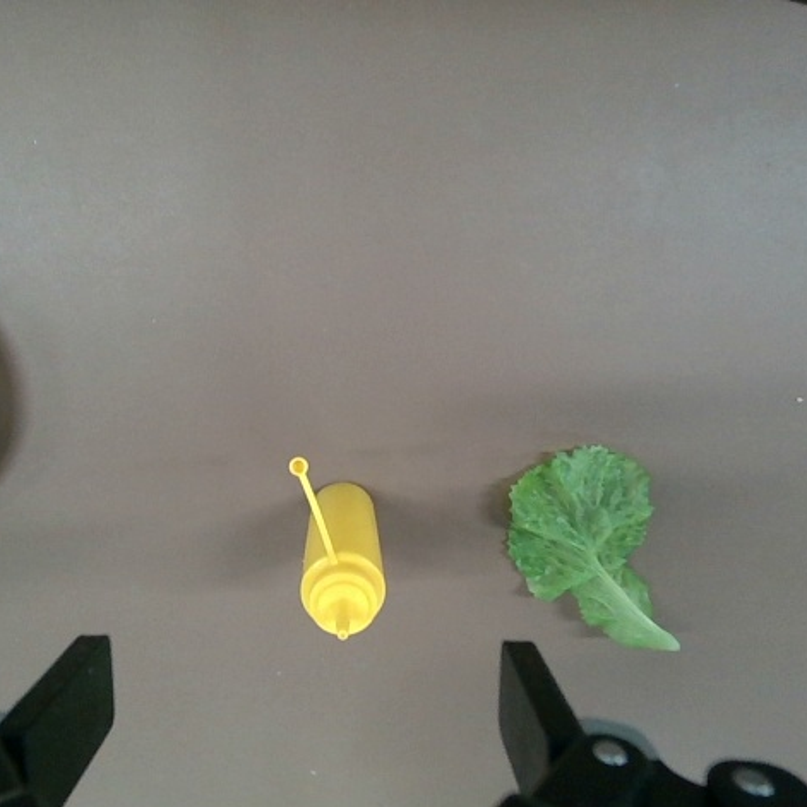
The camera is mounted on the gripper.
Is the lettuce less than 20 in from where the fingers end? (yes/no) Yes.
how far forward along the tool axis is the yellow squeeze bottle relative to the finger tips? ~7.8 in.
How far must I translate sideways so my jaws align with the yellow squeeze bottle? Right: 0.2 in.
